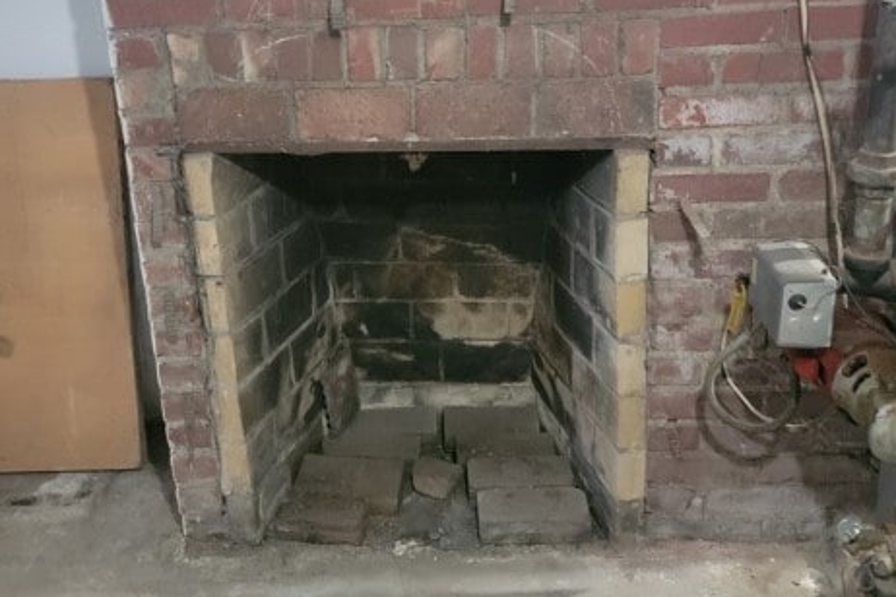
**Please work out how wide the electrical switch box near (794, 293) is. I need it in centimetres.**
Roughly 13 cm.

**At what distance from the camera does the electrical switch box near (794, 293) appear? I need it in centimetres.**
Roughly 138 cm.

